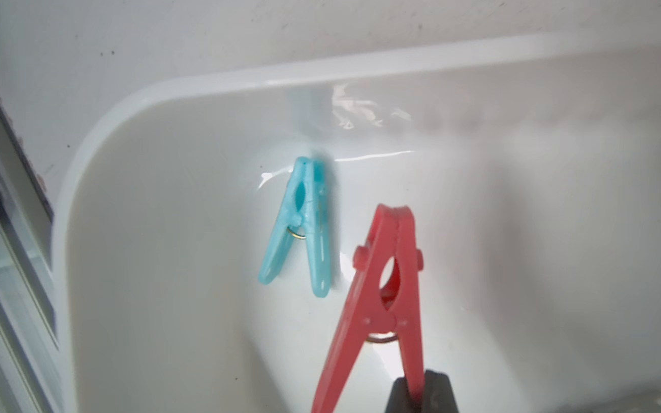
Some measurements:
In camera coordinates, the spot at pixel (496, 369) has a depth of fourteen centimetres.
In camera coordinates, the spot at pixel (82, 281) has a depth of twelve centimetres.
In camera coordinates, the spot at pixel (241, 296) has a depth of seventeen centimetres.
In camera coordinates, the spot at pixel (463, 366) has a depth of fourteen centimetres.
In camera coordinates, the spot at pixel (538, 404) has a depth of thirteen centimetres.
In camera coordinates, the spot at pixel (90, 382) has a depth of twelve centimetres.
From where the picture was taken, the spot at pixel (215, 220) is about sixteen centimetres away.
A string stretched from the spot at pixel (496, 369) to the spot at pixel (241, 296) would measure twelve centimetres.
